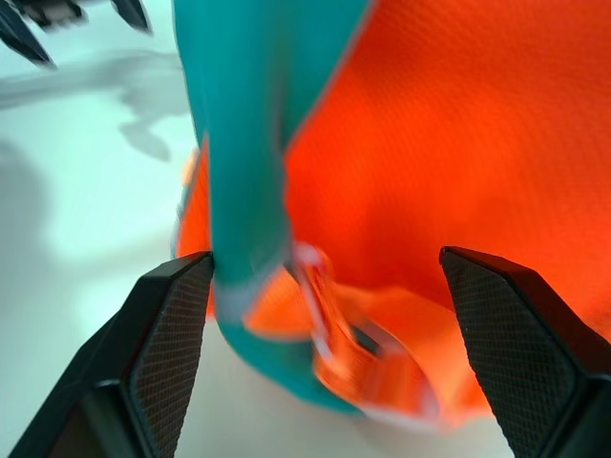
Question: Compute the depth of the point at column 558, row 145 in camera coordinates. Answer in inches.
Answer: 3.5 inches

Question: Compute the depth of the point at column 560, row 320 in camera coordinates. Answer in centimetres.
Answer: 6.5 centimetres

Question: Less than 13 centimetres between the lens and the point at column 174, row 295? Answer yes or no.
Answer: yes

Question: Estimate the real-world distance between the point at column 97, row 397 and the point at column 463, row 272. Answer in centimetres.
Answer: 8.2 centimetres

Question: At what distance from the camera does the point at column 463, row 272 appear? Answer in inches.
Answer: 3.7 inches

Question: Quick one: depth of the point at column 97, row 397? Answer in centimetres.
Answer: 5.6 centimetres

